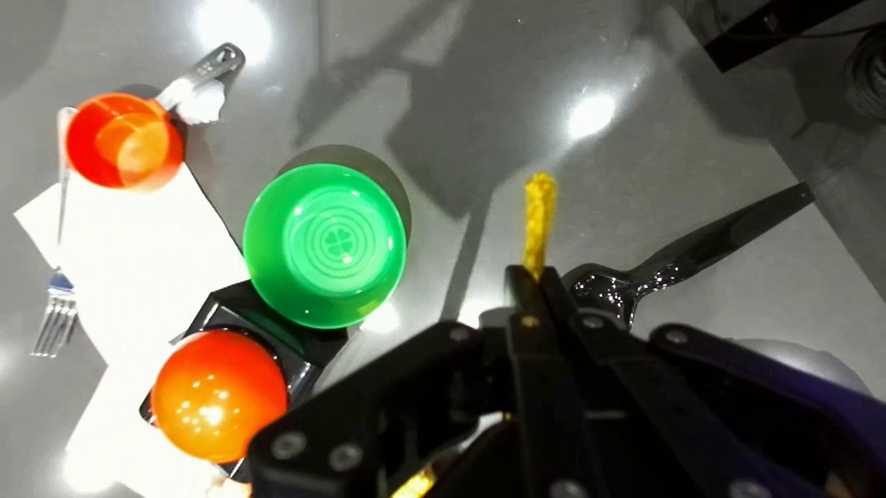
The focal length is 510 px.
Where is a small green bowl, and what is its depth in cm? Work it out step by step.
Position in the image: (324, 234)
Endpoints: (266, 187), (381, 302)
Apparent size = √((381 − 266)² + (302 − 187)²) = 163 px
True size ≈ 12.0 cm
Distance from the camera = focal length × true size / apparent size = 510 × 12.0 / 163 = 37.5 cm
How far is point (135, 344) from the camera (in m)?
0.43
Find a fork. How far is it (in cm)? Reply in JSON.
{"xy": [59, 315], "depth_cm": 43.4}
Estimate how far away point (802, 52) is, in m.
1.30
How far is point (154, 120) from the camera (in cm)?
39.6
